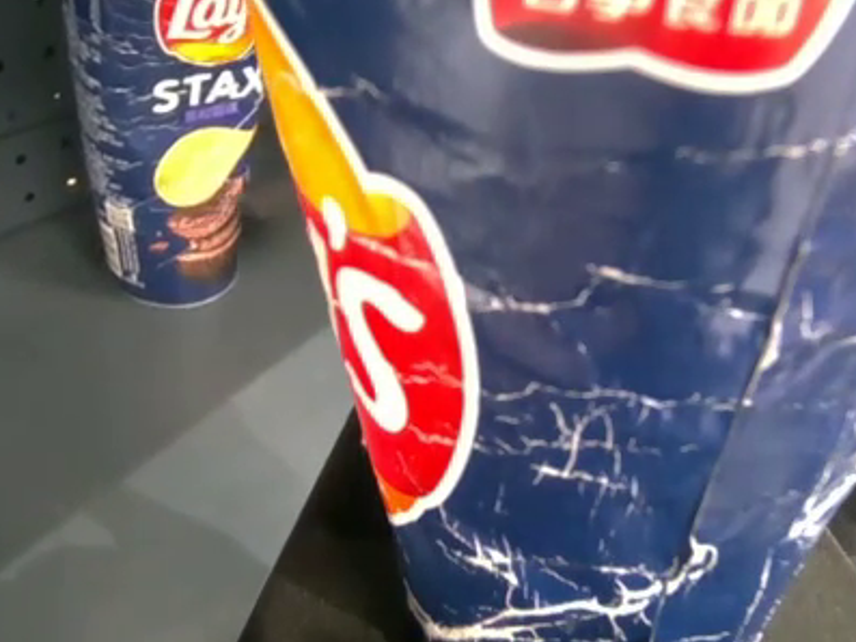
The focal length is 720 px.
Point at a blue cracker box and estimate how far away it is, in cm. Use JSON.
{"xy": [164, 63], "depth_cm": 27.5}
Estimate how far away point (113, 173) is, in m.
0.311
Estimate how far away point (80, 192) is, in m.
0.387
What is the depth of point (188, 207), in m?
0.332
